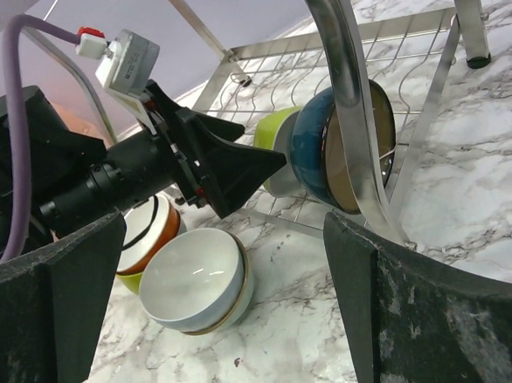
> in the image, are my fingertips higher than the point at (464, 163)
No.
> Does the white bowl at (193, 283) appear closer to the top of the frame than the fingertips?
No.
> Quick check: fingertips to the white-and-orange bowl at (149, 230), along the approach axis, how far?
146 mm.
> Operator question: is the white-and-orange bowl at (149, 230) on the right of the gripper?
No.
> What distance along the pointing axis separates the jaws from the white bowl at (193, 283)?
81 mm.
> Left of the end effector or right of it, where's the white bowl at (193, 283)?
Left.
